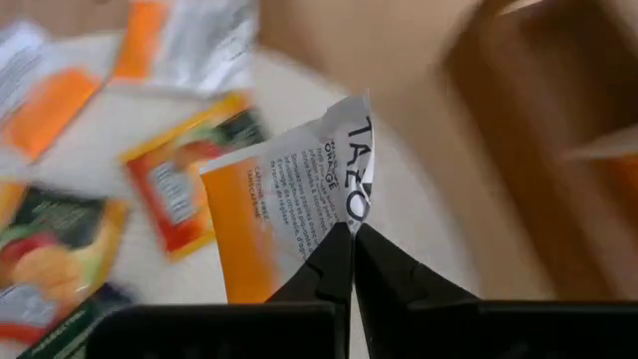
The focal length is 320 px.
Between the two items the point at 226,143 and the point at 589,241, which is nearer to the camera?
the point at 589,241

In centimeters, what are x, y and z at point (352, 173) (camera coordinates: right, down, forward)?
(1.0, -0.3, 10.6)

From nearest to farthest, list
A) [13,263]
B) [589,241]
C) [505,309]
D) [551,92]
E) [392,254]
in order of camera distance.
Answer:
[505,309], [392,254], [589,241], [13,263], [551,92]

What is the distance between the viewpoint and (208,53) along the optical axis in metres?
0.196

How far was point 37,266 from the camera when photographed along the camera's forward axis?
0.529ft

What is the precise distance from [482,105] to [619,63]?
2.76 inches

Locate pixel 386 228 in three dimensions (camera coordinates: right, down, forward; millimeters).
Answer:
(34, 26, 173)

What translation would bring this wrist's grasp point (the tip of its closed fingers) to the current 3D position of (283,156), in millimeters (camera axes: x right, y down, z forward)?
(-25, -27, 8)

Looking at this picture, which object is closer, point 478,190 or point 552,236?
point 552,236

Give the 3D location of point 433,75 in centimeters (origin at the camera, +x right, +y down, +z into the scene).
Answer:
(6.7, -6.4, 19.6)

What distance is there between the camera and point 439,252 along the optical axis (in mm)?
170

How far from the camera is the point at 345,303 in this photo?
5.9cm

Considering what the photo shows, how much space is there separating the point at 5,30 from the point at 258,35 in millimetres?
153

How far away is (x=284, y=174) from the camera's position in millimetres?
116

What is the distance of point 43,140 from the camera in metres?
0.180

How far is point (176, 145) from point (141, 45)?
7.1cm

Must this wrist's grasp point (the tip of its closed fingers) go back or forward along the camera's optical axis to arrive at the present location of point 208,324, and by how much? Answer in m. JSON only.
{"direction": "back", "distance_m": 0.074}

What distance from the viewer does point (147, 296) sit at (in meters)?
0.161

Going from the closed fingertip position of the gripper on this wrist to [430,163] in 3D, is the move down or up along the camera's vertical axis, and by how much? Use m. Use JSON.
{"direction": "up", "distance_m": 0.028}

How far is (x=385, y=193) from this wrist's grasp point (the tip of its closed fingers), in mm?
73

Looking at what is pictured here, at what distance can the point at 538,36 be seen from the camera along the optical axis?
19.1 cm

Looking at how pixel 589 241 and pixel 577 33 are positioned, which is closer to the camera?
pixel 589 241

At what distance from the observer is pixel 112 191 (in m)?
0.174

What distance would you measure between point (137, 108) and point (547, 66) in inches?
9.64

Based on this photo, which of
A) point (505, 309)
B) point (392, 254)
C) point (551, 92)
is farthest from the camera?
point (551, 92)

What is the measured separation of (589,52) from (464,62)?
0.229ft

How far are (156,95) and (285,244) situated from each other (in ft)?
0.443
